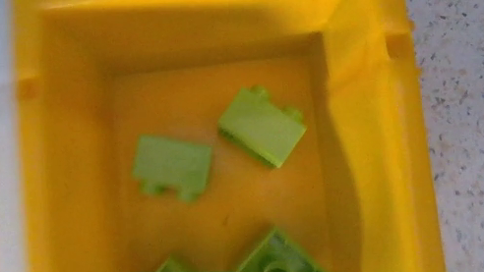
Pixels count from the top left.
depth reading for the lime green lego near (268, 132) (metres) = 0.155
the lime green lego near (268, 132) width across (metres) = 0.021
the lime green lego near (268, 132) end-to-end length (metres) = 0.031
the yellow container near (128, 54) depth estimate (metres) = 0.162
